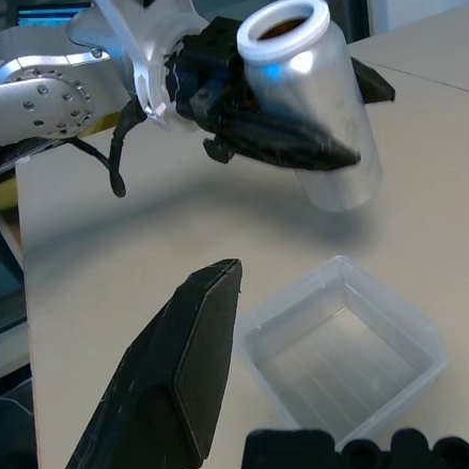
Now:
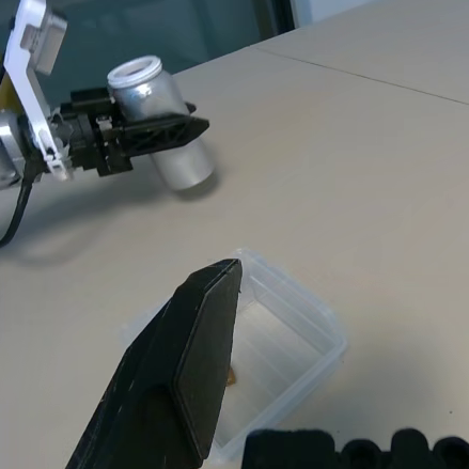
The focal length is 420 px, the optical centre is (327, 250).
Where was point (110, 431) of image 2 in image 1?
on the gripper
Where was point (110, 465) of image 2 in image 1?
on the gripper
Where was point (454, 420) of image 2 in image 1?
out of view
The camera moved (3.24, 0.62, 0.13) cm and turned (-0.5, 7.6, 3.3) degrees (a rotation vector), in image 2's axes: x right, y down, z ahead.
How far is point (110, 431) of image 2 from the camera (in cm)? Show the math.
Match in image 1: it moves with the camera, so can't triangulate
Estimated depth ≈ 6.8 cm
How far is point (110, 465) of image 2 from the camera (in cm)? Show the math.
Match in image 1: it moves with the camera, so can't triangulate
Estimated depth ≈ 6.3 cm
